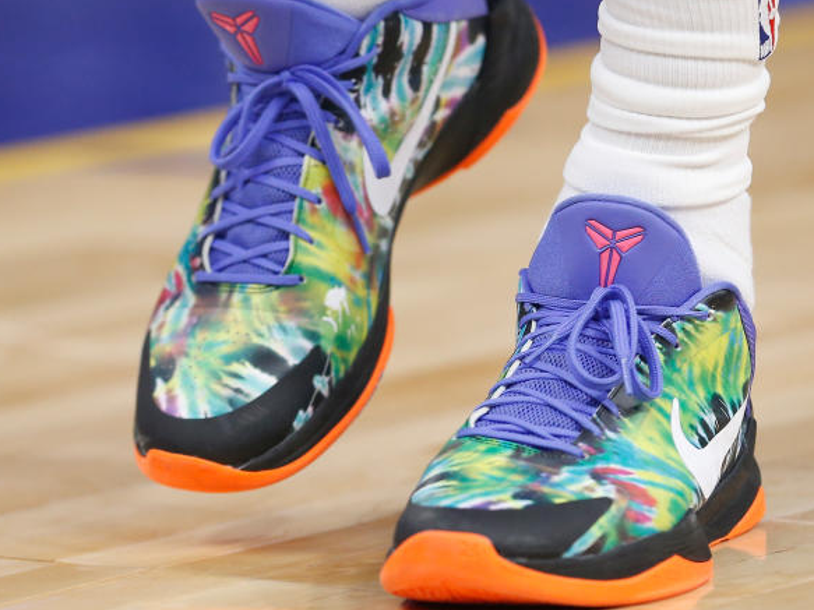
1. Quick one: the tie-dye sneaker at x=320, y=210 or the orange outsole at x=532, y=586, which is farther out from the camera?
Of the two, the orange outsole at x=532, y=586 and the tie-dye sneaker at x=320, y=210, the farther is the tie-dye sneaker.
